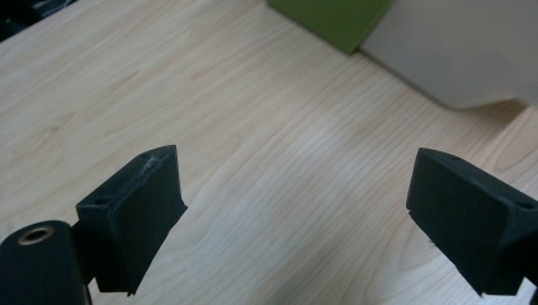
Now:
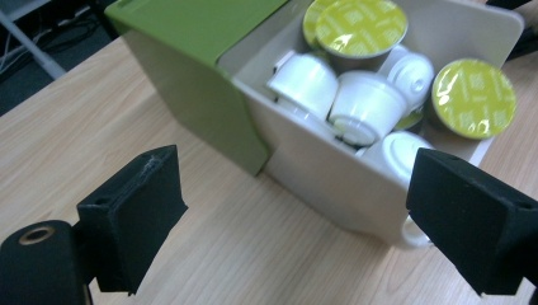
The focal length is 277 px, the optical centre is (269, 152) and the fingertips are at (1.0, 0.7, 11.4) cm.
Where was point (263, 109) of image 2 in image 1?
out of view
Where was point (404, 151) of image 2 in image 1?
out of view
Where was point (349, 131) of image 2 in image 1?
out of view
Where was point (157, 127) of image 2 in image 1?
[245, 8]
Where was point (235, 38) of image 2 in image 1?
out of view
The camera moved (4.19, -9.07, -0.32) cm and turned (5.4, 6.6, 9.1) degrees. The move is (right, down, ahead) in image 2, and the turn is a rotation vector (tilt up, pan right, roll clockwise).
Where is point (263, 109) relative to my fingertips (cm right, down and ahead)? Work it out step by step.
Match in image 1: out of view, so can't triangulate
Depth ≈ 15.1 cm
Right of the camera = (x - centre x) · depth / focal length = (263 - 269) · 15.1 / 277 = -0.3 cm
Down from the camera = (y - centre y) · depth / focal length = (109 - 152) · 15.1 / 277 = -2.3 cm
Offset = (right, down, depth) - fingertips = (-0.3, -2.3, 15.1) - (1.0, 0.7, 11.4) = (-1.3, -3.0, 3.7) cm
Between the fingers? no
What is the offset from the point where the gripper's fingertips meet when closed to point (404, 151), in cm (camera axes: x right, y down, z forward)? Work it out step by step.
Match in image 1: out of view, so can't triangulate
Depth ≈ 15.3 cm
Right of the camera = (x - centre x) · depth / focal length = (404 - 269) · 15.3 / 277 = 7.5 cm
Down from the camera = (y - centre y) · depth / focal length = (151 - 152) · 15.3 / 277 = -0.1 cm
Offset = (right, down, depth) - fingertips = (7.5, -0.1, 15.3) - (1.0, 0.7, 11.4) = (6.5, -0.8, 3.9) cm
Between the fingers? no
